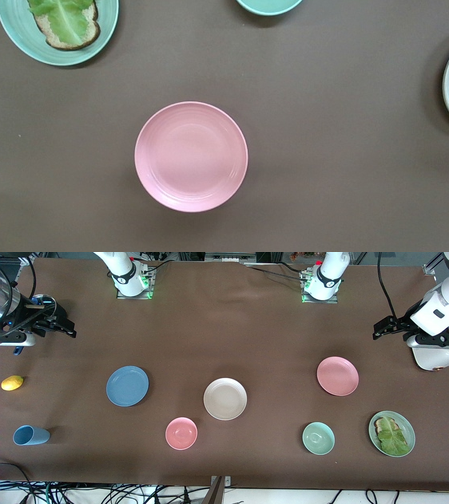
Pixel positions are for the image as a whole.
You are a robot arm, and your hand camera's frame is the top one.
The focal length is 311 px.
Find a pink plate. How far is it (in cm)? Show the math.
Location: (190, 157)
Edge pixels: (134, 157), (248, 157)
Span in the image = 248 - 134 = 114 px
Actual span ≈ 19.8 cm
Depth = focal length · actual span / span in the image = 311 · 19.8 / 114 = 54.0 cm
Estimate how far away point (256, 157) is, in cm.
56.5
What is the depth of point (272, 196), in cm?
57.7
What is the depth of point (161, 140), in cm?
55.5
